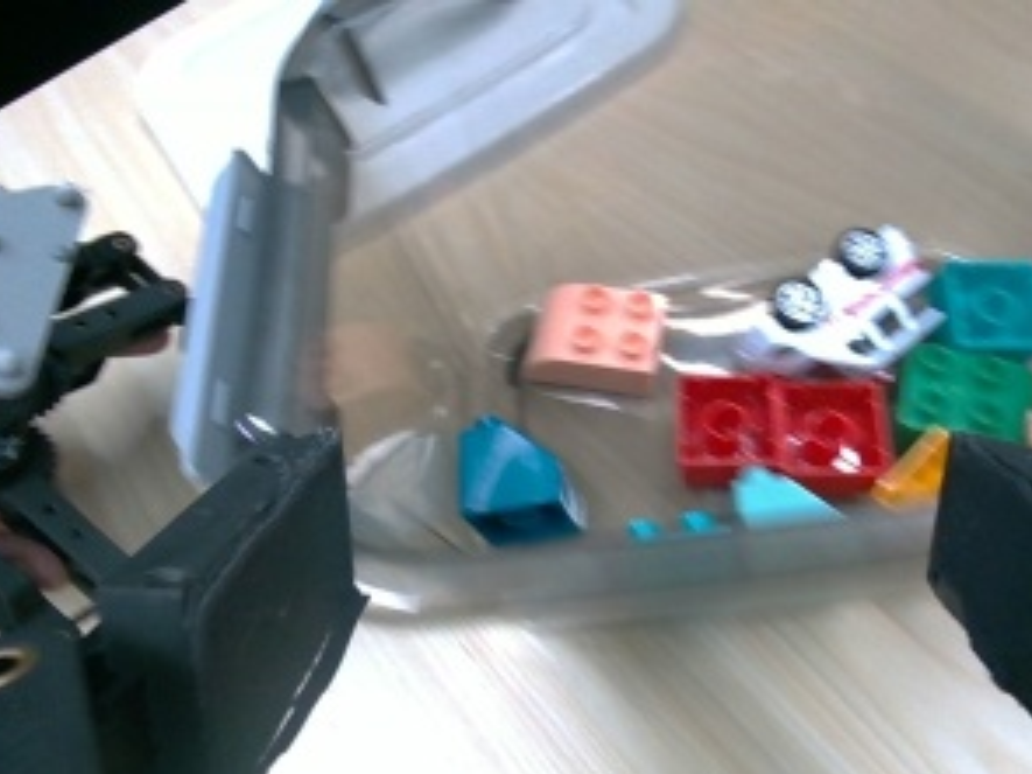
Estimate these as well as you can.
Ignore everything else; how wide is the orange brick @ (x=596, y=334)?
4.5cm
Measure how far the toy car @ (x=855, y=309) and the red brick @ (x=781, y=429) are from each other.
4.3cm
